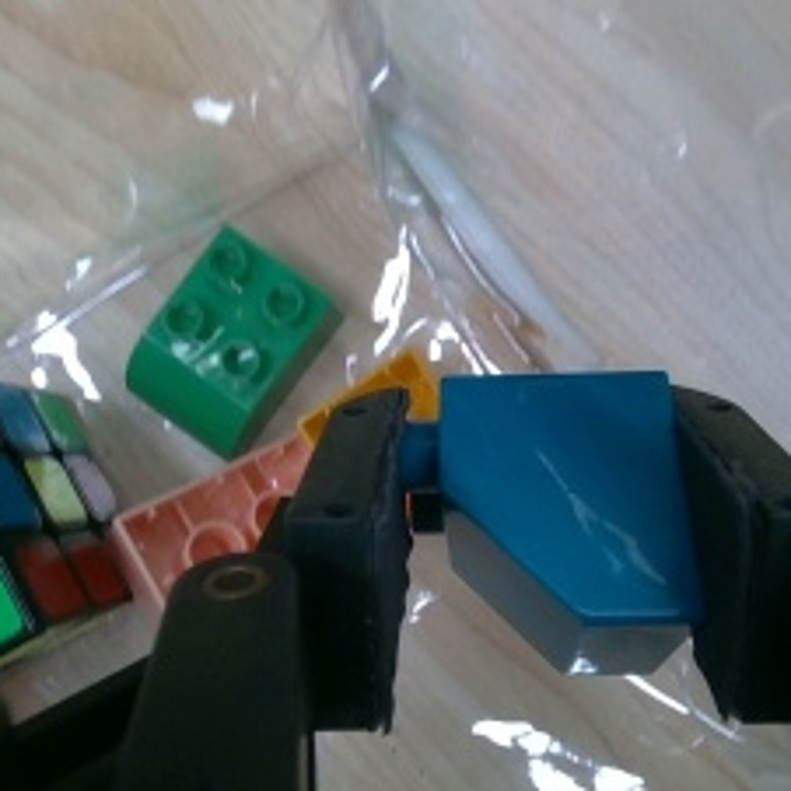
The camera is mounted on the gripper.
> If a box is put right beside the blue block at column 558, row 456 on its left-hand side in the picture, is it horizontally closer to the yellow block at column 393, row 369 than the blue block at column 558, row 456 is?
Yes.
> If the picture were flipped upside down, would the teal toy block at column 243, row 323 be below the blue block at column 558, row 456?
Yes.
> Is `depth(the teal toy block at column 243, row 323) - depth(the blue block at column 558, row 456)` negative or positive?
Positive.
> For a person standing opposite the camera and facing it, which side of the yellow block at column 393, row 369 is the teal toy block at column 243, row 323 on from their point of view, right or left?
Right.
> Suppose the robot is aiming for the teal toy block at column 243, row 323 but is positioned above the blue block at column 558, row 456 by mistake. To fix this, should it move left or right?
Left.
